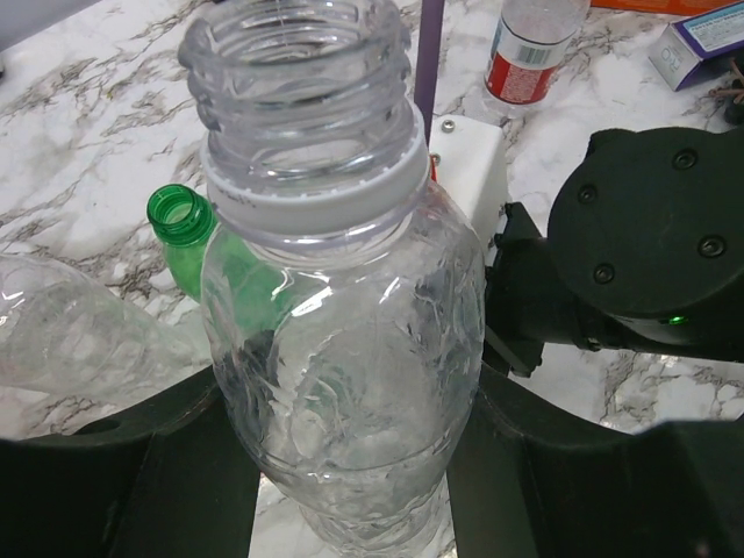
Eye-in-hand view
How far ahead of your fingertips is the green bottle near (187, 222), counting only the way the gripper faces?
Approximately 3.6 in
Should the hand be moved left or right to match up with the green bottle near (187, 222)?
Left
